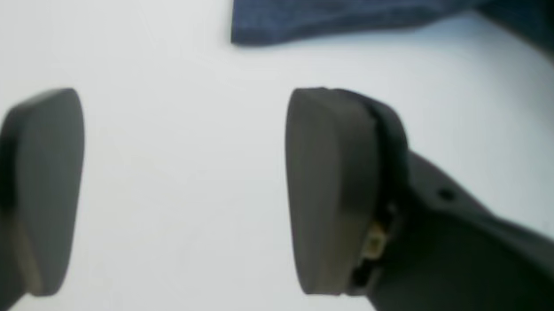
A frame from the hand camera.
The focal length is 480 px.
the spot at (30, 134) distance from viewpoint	3.3 inches
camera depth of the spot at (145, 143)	9.2 inches
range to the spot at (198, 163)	9.0 inches
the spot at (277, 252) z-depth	8.2 inches
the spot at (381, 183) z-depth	3.4 inches
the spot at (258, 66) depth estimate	9.7 inches
